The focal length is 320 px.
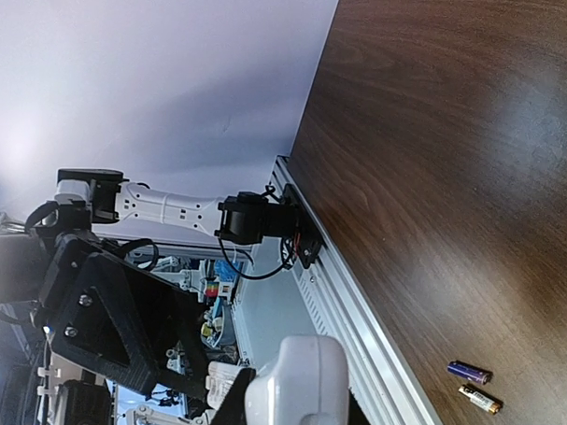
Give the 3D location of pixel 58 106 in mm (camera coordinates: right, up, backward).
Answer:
(-486, 228, -540)

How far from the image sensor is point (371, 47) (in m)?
0.419

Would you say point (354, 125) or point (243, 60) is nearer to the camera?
point (354, 125)

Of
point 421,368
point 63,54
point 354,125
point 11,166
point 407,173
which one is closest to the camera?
point 421,368

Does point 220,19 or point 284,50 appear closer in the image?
point 220,19

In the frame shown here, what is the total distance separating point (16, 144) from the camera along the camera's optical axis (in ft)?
1.790

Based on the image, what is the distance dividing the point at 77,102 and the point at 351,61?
55.4 cm

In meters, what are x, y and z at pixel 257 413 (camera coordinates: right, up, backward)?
(-0.006, -0.043, -0.058)

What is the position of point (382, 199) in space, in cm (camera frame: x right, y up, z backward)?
(12.2, 1.6, -37.9)

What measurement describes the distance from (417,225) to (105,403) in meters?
0.331

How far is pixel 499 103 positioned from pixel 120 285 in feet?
1.038

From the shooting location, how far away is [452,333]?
25.3 cm

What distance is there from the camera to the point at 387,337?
1.107 ft

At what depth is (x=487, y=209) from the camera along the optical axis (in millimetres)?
236

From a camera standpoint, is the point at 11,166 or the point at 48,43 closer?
the point at 48,43

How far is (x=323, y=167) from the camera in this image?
534mm

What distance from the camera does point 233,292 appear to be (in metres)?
1.028

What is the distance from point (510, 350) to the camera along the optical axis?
192 millimetres

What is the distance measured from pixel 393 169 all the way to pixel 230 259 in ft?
1.985

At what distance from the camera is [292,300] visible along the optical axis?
1.928 feet

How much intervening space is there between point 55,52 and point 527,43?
0.759 metres

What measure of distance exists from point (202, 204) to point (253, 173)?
258 mm

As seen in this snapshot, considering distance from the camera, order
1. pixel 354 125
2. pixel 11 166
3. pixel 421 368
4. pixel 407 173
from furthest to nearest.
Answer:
1. pixel 11 166
2. pixel 354 125
3. pixel 407 173
4. pixel 421 368
